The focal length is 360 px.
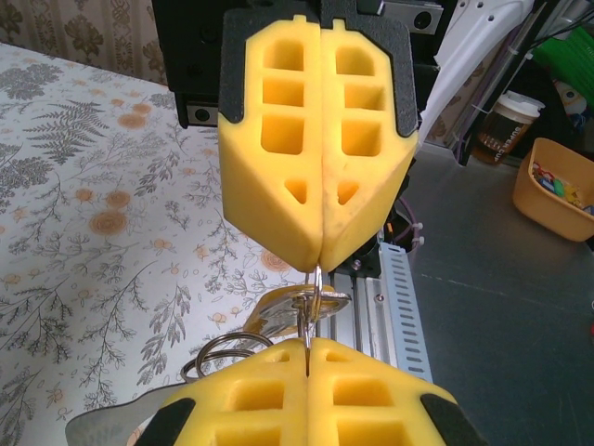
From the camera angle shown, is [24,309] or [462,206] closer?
[24,309]

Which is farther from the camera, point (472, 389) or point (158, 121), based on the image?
point (158, 121)

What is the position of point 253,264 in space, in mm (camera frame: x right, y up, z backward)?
(-56, -49, -435)

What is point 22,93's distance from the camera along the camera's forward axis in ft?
1.781

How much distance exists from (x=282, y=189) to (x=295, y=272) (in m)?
0.368

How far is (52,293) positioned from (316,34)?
1.218ft

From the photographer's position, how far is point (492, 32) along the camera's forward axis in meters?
0.365

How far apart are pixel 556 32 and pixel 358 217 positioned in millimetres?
743

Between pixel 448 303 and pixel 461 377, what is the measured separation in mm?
100

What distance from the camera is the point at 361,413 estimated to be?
60mm

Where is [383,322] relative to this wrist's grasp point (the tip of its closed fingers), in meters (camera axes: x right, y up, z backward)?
(0.097, -0.083, -0.332)

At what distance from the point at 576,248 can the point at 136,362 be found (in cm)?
72.1

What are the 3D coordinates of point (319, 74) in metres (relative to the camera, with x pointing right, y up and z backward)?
(0.005, 0.038, -0.092)

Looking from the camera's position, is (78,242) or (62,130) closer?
(78,242)

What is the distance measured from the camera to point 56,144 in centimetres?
48.7

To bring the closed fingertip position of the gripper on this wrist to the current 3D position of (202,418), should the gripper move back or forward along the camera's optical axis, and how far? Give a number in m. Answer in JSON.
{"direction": "back", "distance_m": 0.034}

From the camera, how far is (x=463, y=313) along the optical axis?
467 millimetres

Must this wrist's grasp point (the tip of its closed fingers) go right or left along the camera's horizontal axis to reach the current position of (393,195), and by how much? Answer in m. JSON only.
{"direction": "right", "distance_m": 0.024}

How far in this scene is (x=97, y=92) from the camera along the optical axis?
1.952 ft

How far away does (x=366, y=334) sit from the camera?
0.409 meters

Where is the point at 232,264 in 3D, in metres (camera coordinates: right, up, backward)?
(-0.080, -0.048, -0.427)

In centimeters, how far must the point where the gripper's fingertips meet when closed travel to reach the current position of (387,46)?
8.6

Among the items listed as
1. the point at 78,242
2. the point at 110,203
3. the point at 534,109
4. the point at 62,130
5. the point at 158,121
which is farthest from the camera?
the point at 534,109

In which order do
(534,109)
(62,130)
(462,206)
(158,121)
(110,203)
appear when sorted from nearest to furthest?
1. (110,203)
2. (62,130)
3. (158,121)
4. (462,206)
5. (534,109)

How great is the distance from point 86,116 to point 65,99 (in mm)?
55

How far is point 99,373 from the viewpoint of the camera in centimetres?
31.1

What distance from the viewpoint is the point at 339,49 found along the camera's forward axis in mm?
97
